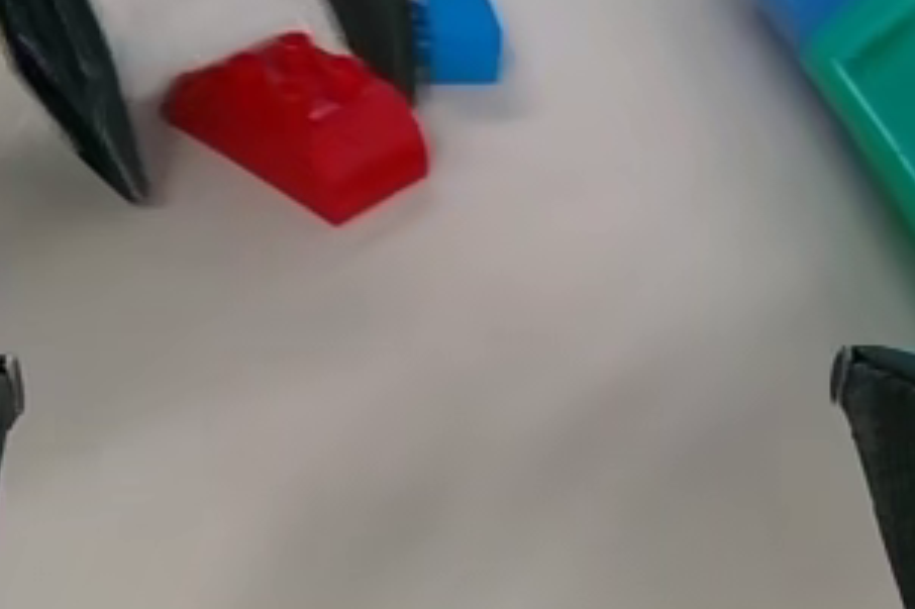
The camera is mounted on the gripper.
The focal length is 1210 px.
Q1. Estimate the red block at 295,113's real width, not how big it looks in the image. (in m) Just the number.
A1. 0.032

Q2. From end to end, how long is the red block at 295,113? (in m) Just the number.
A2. 0.052

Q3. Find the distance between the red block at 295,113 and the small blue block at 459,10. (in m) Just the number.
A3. 0.072

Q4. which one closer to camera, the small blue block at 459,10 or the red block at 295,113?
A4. red block

